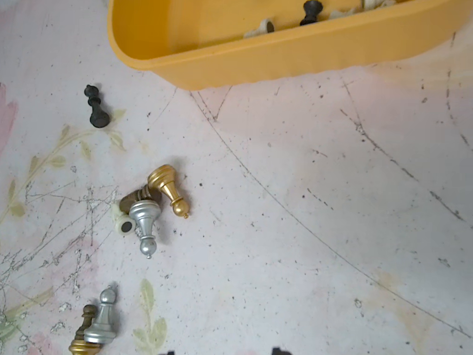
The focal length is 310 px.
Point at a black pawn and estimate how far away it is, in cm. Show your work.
Location: (101, 119)
Edge pixels: (86, 86), (103, 127)
Size in the image = sqrt((103 - 86)^2 + (127 - 86)^2) = 44 px
Actual size ≈ 4.7 cm
Depth = focal length * actual size / size in the image = 310 * 4.7 / 44 = 33.1 cm
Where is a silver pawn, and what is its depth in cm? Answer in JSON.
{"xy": [101, 334], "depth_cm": 24.9}
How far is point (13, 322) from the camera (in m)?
0.333
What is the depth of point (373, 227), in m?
0.190
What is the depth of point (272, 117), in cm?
23.2
